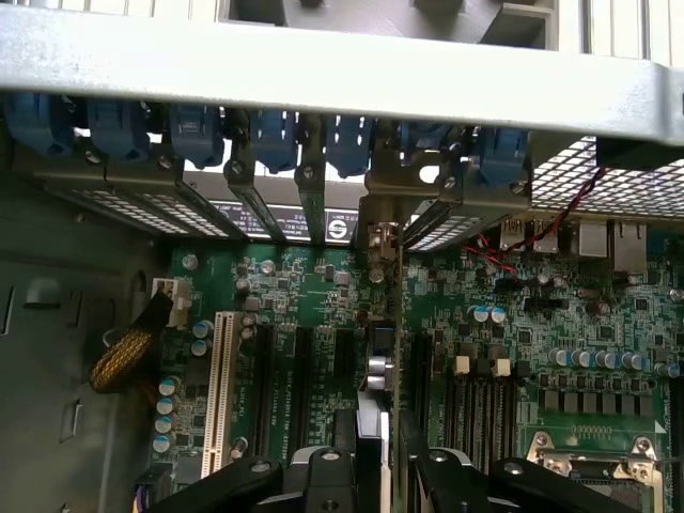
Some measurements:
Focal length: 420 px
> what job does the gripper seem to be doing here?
It seems to be inserting or removing an expansion card in a computer.
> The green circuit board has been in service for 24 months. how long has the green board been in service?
It has been in service for 24 months.
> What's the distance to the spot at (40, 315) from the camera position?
136 millimetres.
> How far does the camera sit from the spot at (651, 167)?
101 millimetres.
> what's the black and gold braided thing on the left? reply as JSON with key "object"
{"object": "sleeved cable bundle"}
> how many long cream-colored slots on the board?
Just one
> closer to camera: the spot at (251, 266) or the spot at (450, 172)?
The spot at (450, 172).
